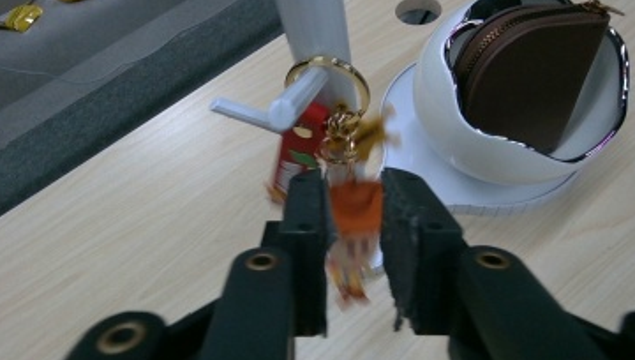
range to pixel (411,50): 0.392 m.
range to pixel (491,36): 0.217 m.
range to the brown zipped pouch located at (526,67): 0.221 m.
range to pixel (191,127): 0.388 m.
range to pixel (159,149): 0.382 m.
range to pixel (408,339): 0.259 m.
